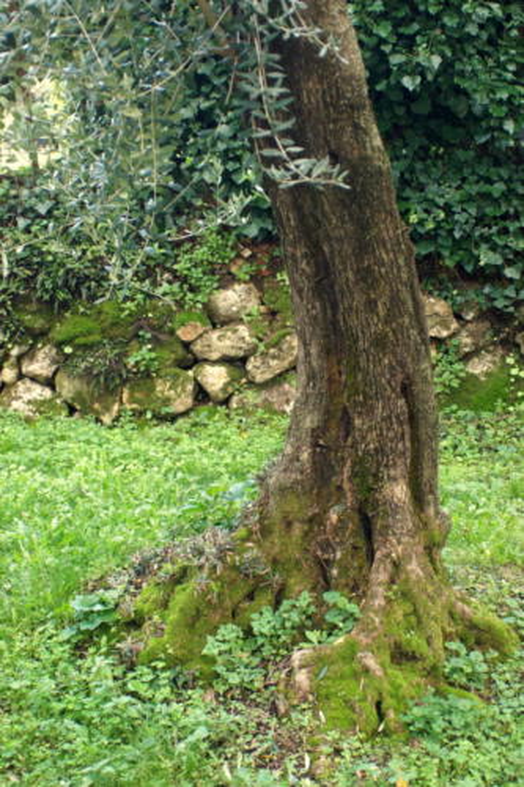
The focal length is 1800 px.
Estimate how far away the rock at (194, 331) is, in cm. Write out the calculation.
Endpoints: (179, 340), (200, 322)
Physical size ≈ 16.1 cm
Size in the image = √((200 − 179)² + (340 − 322)²) = 28 px
Depth = focal length × physical size / size in the image = 1800 × 16.1 / 28 = 1035.0 cm
